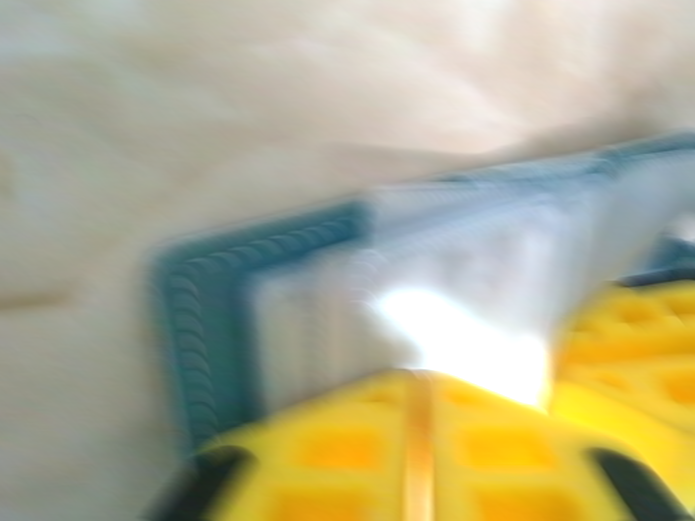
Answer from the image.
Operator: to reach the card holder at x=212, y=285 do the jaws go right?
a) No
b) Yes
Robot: a) No
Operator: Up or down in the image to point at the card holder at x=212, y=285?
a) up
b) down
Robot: a) up
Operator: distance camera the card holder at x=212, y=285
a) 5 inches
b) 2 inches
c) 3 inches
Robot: c) 3 inches
